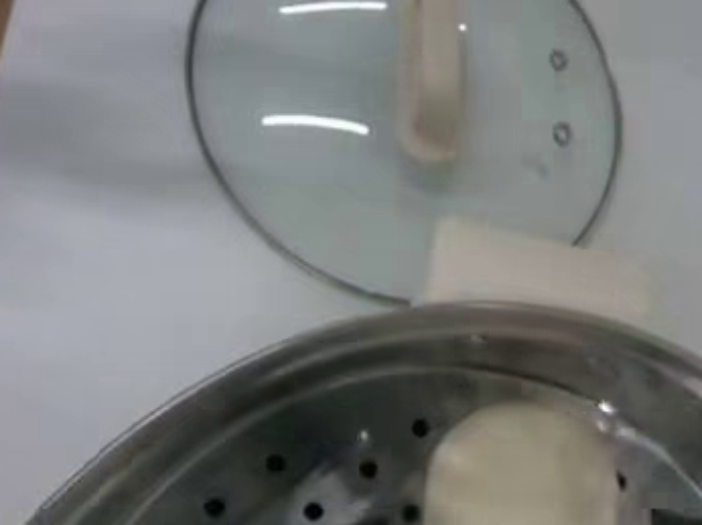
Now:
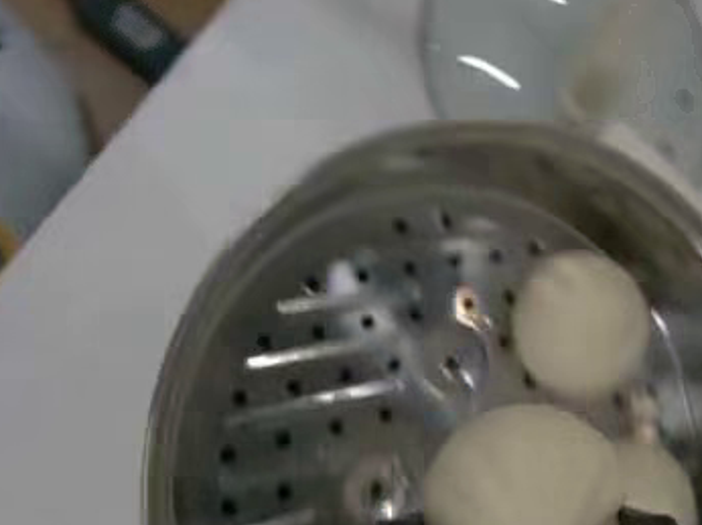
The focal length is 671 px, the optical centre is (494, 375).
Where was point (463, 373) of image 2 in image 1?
out of view
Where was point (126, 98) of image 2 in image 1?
hidden
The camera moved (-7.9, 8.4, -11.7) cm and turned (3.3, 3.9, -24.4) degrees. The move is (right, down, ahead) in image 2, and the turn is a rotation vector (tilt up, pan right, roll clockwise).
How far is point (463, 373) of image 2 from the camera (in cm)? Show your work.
Match in image 1: out of view, so can't triangulate
Depth by eye ~ 34.9 cm
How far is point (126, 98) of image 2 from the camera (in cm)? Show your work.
Match in image 1: hidden, so can't triangulate
Depth by eye ~ 108.8 cm
